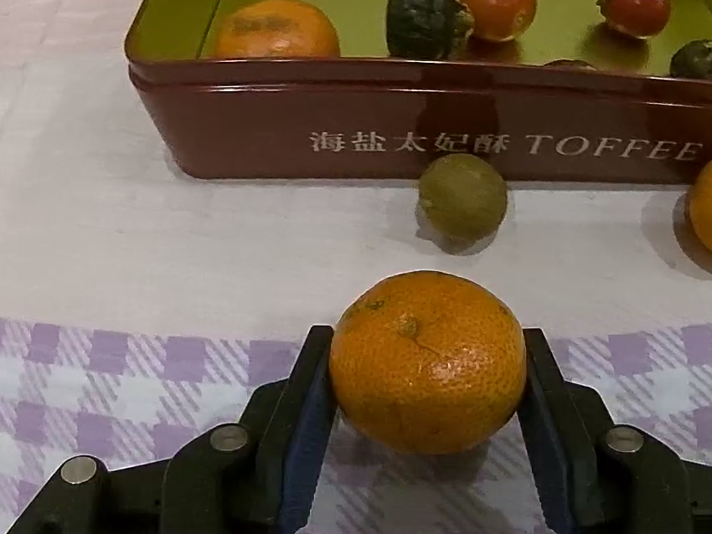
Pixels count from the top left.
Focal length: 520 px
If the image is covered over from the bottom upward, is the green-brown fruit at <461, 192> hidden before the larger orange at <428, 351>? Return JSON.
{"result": "no"}

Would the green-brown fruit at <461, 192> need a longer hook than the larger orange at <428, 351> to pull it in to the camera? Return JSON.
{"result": "yes"}

